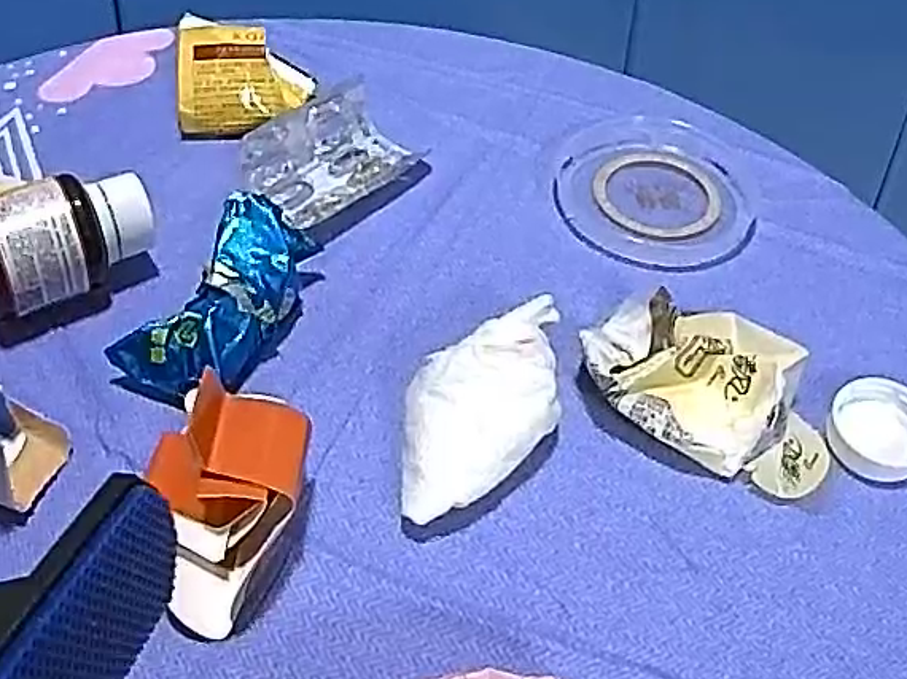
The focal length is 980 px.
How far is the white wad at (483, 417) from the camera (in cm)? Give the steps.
Real size ≈ 4.5 cm
Edge pixels: (442, 348), (517, 472)
Size in pixels = sqrt((517 - 442)^2 + (472 - 348)^2) = 145 px
Distance from the camera = focal length * real size / size in pixels = 980 * 4.5 / 145 = 30.4 cm
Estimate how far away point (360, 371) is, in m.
0.327
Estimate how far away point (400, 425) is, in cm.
31.1
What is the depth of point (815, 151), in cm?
94.6
